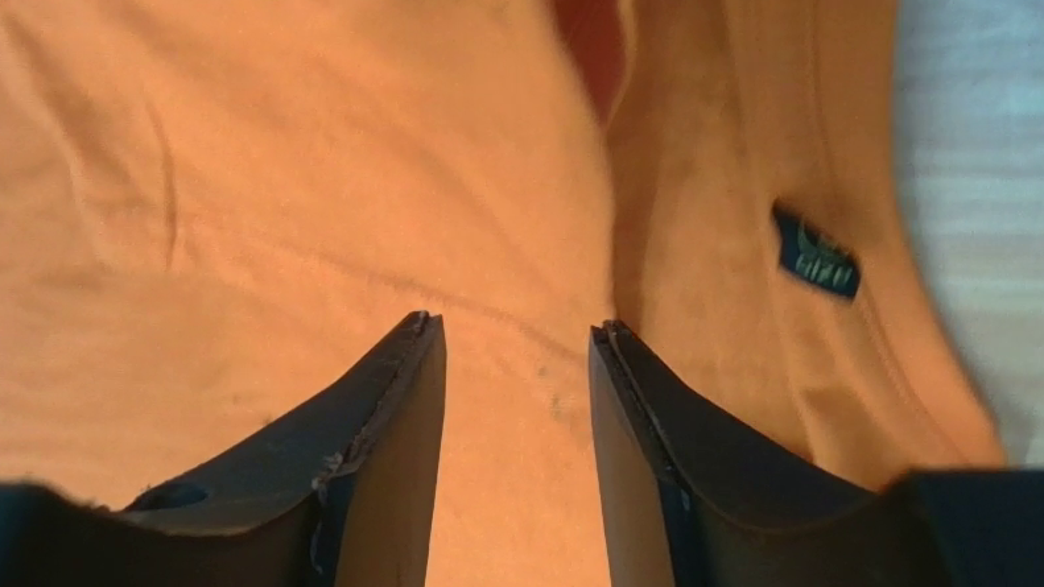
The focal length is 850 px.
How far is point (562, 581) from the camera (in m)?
0.279
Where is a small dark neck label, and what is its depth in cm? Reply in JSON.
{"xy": [822, 265], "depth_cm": 17.2}
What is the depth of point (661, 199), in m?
0.188
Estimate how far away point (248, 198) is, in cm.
23.4
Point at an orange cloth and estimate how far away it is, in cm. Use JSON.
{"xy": [153, 21], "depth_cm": 21.2}
